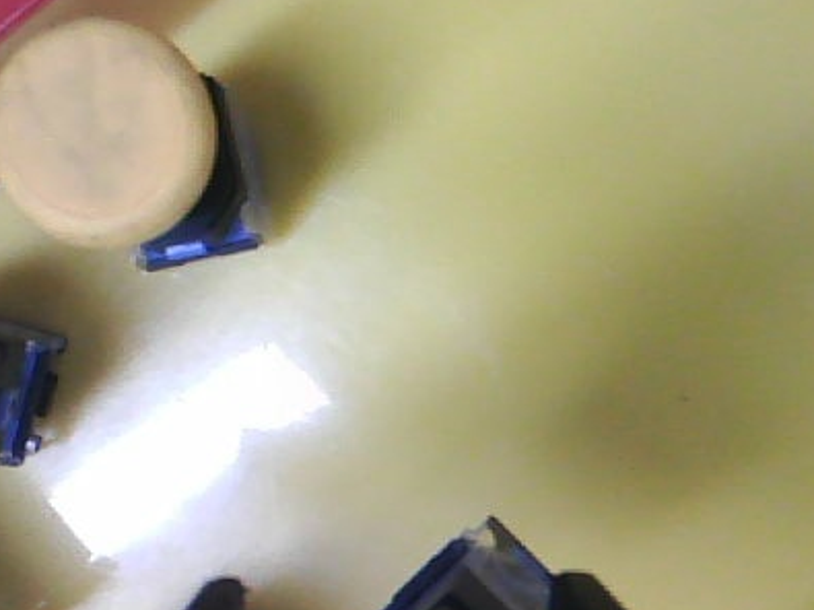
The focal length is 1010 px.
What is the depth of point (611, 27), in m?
0.240
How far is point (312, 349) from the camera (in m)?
0.246
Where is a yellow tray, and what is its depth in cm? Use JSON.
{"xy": [662, 264], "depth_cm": 24.2}
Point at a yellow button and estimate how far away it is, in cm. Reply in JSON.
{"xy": [99, 110], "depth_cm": 17.0}
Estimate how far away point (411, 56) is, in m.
0.243
